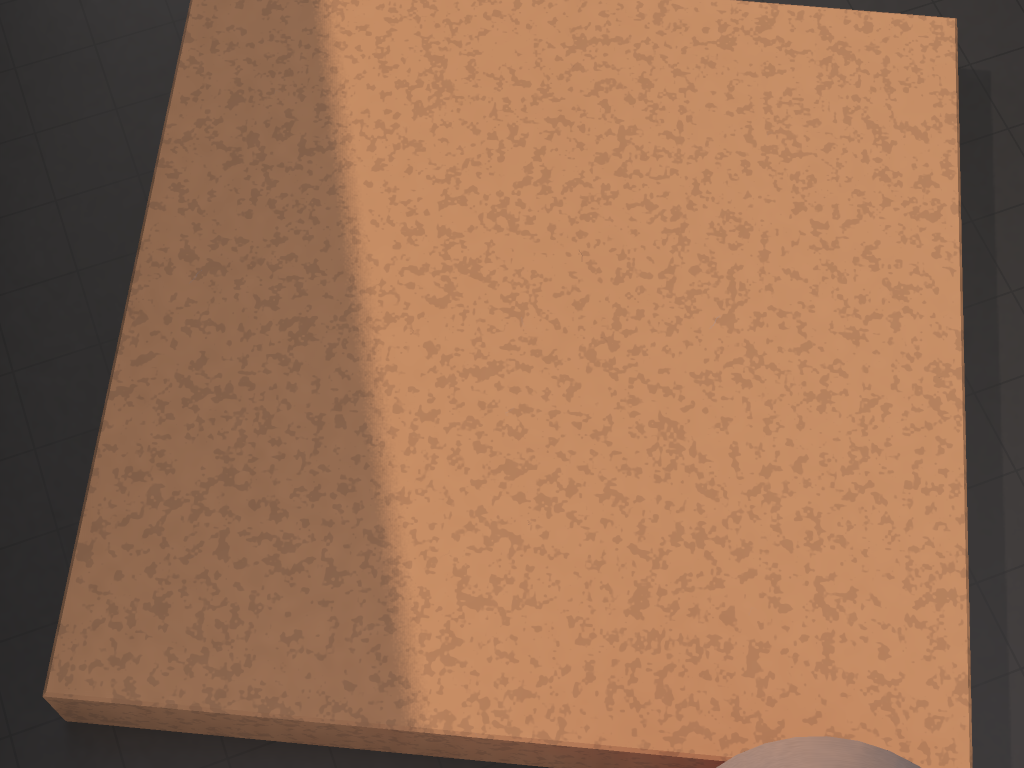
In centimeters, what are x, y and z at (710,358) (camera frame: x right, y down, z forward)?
(4.6, -0.6, 39.3)

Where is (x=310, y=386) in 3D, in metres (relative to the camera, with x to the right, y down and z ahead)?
(-0.046, 0.001, 0.388)

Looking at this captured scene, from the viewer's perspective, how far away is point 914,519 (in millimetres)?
376

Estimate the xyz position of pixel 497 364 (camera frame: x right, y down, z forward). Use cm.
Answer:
(-0.3, -0.4, 39.1)

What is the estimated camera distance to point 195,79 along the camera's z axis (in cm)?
42.3

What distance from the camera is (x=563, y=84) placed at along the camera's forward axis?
0.42 metres

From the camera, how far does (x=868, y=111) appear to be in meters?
0.42

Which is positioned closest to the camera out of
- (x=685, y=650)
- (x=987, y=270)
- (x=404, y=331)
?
(x=685, y=650)

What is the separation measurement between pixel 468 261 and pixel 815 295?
8.2 cm

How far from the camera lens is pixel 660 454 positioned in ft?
1.25

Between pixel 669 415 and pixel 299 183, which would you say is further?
pixel 299 183

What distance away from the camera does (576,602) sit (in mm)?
368

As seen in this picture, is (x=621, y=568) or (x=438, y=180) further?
(x=438, y=180)

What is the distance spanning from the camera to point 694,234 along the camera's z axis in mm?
406

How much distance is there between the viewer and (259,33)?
1.409 feet

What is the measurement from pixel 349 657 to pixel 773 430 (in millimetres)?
108

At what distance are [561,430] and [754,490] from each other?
45 millimetres

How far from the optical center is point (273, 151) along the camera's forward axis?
415 millimetres

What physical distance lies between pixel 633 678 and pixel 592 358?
0.248 feet

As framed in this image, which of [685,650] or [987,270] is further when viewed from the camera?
[987,270]

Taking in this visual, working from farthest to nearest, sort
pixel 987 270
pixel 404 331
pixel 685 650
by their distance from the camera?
pixel 987 270
pixel 404 331
pixel 685 650

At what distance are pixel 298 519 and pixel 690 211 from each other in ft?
0.39

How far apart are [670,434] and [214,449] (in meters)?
0.10
